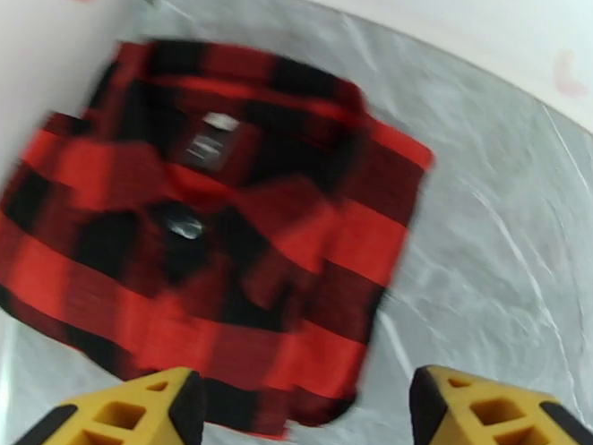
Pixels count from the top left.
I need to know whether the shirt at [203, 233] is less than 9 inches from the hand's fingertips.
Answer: Yes
